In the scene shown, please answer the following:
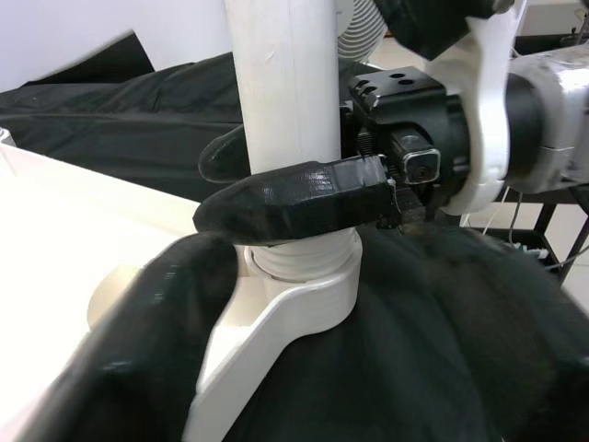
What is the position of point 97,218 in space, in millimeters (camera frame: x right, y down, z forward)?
(-147, -1, 271)

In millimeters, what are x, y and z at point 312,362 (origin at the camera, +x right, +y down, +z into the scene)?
(7, 73, 191)

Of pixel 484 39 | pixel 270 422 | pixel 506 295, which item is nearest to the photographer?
pixel 506 295

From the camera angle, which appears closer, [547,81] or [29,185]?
[547,81]

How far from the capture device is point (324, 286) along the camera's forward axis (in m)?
0.179

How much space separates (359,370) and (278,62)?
144mm

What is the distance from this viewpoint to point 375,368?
0.182 metres

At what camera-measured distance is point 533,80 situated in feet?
0.438

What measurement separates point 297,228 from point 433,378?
112 mm

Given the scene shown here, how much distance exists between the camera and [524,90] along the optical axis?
5.22 inches

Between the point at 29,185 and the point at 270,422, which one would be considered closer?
the point at 270,422

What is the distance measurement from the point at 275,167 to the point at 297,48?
0.133 feet

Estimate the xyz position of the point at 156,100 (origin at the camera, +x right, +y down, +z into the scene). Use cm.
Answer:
(-18.3, -15.3, 48.1)

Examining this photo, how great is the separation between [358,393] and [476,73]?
14.2 centimetres

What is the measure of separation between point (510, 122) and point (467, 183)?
0.98 inches

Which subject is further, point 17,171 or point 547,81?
point 17,171

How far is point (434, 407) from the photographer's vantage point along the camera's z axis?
0.164m

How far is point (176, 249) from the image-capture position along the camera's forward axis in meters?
0.087

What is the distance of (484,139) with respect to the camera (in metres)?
0.126

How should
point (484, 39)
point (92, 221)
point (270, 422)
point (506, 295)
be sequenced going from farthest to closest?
1. point (92, 221)
2. point (270, 422)
3. point (484, 39)
4. point (506, 295)

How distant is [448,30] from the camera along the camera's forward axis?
111 mm

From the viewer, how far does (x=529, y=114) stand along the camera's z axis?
13.2cm
